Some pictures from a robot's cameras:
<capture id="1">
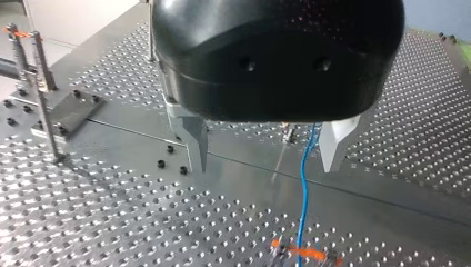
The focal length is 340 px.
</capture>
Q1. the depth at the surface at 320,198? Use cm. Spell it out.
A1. forty-four centimetres

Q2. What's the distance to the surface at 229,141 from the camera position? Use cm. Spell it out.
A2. forty-nine centimetres

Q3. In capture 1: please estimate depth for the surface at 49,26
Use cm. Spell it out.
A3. one hundred eighty-four centimetres

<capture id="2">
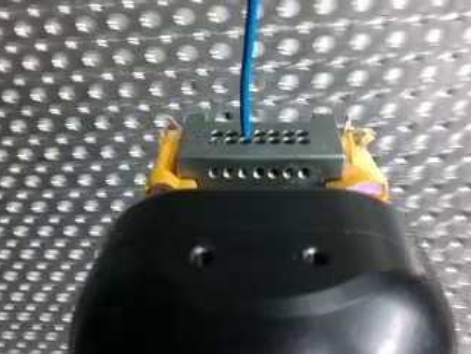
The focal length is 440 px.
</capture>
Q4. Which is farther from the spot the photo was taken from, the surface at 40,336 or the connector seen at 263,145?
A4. the surface at 40,336

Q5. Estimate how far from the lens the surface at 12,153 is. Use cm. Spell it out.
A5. thirty-one centimetres

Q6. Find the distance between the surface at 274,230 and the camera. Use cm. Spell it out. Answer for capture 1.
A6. thirty-nine centimetres

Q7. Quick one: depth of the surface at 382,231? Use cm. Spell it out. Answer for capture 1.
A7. forty-two centimetres

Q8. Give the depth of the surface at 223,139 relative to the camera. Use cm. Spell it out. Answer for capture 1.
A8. forty-nine centimetres

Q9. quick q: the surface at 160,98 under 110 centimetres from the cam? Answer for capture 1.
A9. yes

